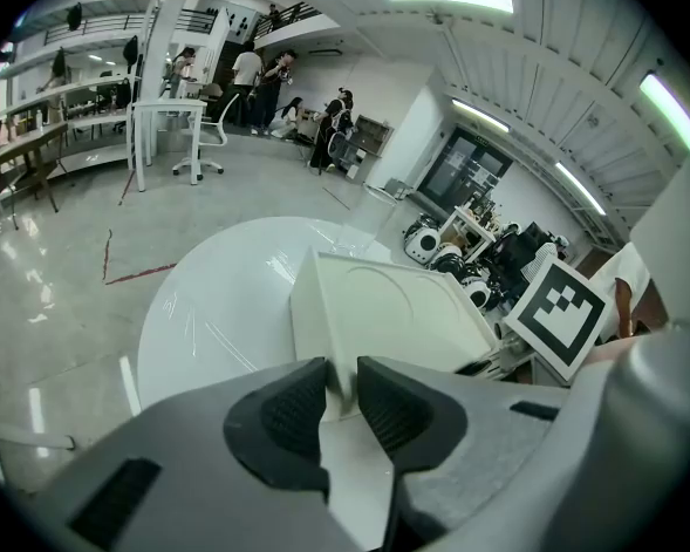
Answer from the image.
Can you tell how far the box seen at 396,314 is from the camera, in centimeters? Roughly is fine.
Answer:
15
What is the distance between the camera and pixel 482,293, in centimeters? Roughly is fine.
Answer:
152
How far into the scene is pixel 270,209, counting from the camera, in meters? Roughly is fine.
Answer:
1.56
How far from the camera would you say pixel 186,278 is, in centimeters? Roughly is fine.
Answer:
17
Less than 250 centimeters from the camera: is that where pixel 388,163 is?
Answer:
No.
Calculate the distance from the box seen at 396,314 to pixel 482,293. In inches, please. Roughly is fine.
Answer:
75
